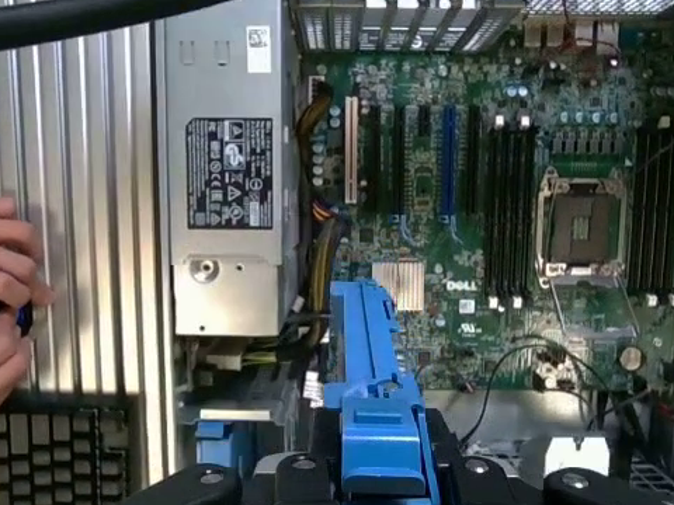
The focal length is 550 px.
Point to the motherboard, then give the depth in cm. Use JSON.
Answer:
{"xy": [489, 208], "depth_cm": 47.0}

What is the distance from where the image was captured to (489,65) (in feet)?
1.520

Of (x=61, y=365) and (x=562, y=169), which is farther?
(x=61, y=365)

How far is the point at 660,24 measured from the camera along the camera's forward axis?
0.446m

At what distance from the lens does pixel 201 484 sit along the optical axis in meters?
0.098

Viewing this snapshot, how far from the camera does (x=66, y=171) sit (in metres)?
0.496

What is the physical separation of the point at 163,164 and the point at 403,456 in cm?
25.3

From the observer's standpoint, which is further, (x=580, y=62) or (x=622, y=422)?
(x=622, y=422)

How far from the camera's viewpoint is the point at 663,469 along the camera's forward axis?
48.4 centimetres

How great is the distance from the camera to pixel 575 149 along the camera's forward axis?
465mm

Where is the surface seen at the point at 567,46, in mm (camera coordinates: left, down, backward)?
(-184, -164, -444)

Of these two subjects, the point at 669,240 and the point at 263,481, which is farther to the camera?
the point at 669,240

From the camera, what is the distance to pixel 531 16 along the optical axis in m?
0.415

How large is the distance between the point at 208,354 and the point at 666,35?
449 millimetres

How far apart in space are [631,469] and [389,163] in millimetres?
334

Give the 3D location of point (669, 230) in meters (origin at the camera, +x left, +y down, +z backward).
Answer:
(-0.285, -0.019, -0.472)

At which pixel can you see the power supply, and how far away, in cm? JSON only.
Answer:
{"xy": [232, 167], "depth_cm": 32.3}

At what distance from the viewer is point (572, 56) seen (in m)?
0.459

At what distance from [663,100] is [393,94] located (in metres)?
0.227

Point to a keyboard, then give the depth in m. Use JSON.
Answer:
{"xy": [56, 476], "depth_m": 0.480}
